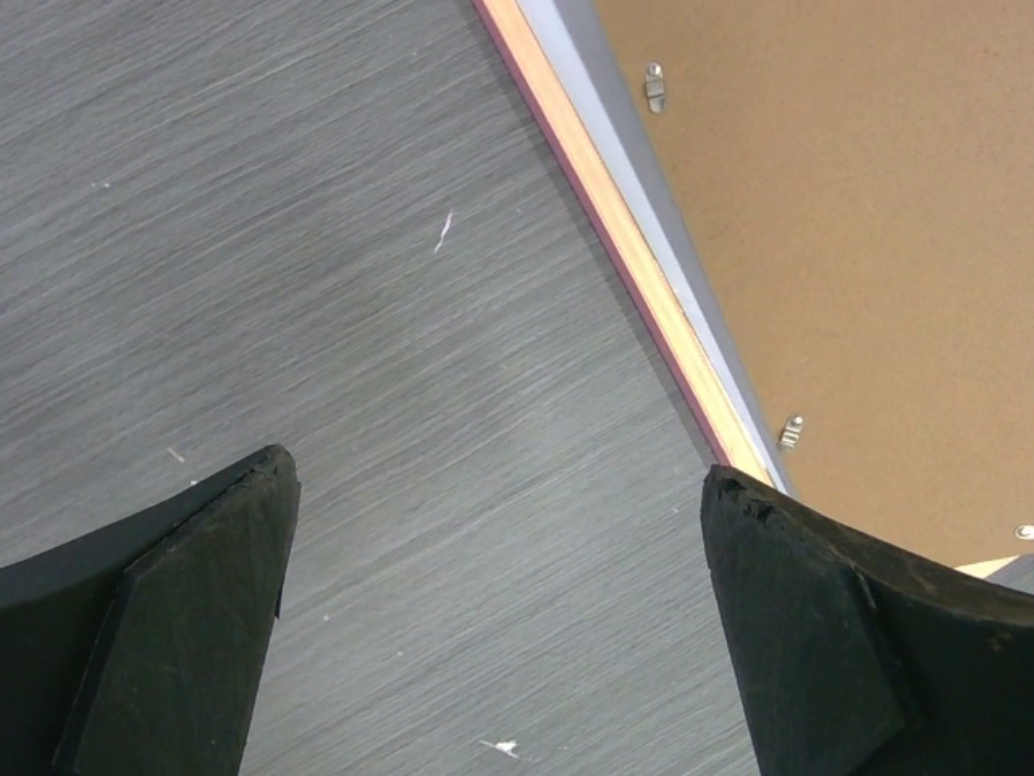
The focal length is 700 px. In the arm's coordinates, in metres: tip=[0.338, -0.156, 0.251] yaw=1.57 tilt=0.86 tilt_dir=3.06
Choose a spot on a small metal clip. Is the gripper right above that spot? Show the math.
Small metal clip: pixel (655, 89)
Where the gripper would land: (467, 416)
Gap right in the image ≈ 0.091 m
Gap up in the image ≈ 0.164 m
Image right, in the arm's axes = (cos(yaw), sin(yaw)) = (cos(1.57), sin(1.57)) = (0.001, 1.000)
Image up, in the arm's axes = (-sin(yaw), cos(yaw)) = (-1.000, 0.001)
Move = gap right * image right + gap up * image up = 0.091 * (0.001, 1.000) + 0.164 * (-1.000, 0.001) = (-0.164, 0.091) m
Goal = tip + move = (0.338, -0.156) + (-0.164, 0.091) = (0.174, -0.065) m
Length of the move = sqrt((-0.164)^2 + 0.091^2) = 0.188 m
Lined up (within 0.02 m)? 0.188 >= 0.02, so no
